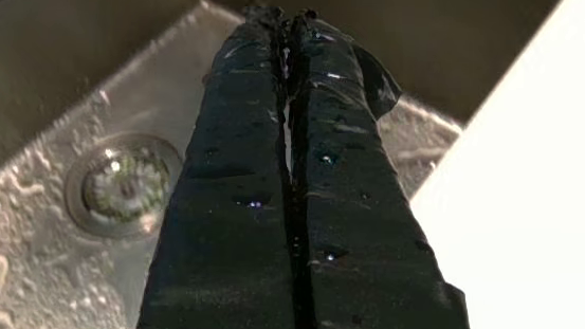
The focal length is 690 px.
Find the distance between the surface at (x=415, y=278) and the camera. 83 mm
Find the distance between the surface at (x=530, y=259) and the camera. 346 mm
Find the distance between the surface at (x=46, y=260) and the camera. 609 mm
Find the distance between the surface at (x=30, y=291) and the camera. 593 mm
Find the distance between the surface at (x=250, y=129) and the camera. 107 mm
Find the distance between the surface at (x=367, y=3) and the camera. 650 mm
